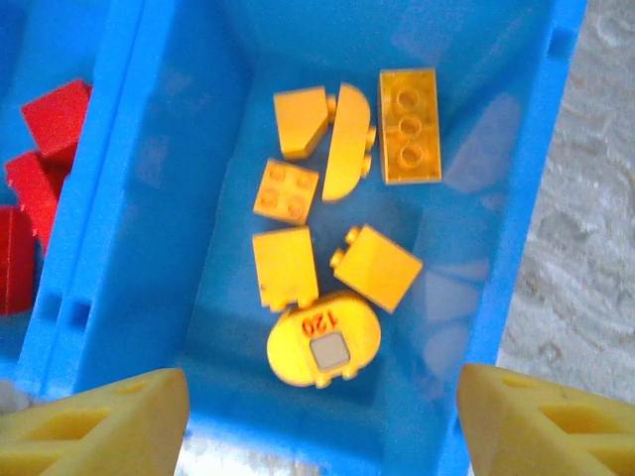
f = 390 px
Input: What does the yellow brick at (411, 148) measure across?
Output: approx. 32 millimeters
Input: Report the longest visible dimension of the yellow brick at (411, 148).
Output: approx. 65 millimeters
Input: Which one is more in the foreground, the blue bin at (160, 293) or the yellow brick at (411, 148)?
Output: the blue bin
